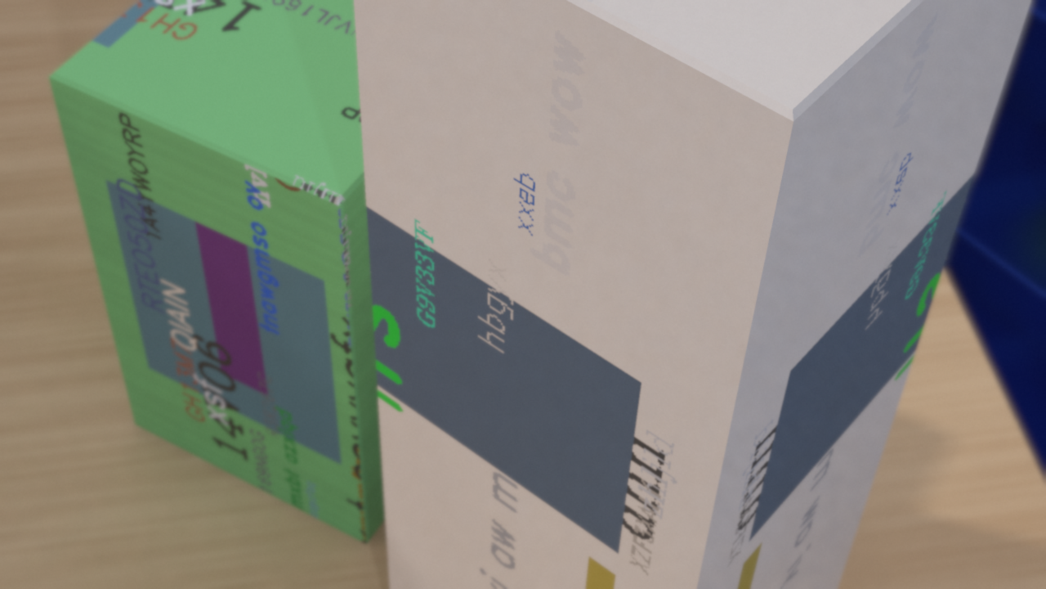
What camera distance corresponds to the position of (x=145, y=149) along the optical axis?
0.306 m

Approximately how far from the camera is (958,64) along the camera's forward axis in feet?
0.739

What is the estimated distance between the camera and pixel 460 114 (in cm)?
22.5

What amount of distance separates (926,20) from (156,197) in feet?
0.547

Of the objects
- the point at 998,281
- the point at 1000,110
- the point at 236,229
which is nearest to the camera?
the point at 236,229

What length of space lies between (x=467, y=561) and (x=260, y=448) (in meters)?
0.075

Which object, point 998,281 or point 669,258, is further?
point 998,281

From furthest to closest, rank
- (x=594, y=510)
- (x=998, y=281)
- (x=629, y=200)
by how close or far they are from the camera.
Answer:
(x=998, y=281) → (x=594, y=510) → (x=629, y=200)

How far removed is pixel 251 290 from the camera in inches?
12.61

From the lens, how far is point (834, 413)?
273 mm

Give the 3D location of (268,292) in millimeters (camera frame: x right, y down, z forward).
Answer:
(-50, 0, 318)

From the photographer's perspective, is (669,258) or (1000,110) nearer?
(669,258)

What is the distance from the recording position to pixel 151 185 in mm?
314

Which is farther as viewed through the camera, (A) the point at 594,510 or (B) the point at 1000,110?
(B) the point at 1000,110

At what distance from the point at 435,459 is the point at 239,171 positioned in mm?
63

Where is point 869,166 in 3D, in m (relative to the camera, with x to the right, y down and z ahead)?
(0.046, -0.017, 0.216)

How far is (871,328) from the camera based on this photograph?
26.3 cm

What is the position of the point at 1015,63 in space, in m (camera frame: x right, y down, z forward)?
(0.447, -0.210, 1.468)

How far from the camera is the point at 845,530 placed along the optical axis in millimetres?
334

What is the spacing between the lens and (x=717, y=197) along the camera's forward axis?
0.199m

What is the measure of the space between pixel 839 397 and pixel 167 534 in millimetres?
171

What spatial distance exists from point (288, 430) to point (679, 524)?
0.126 m

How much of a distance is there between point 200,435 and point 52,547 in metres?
0.041
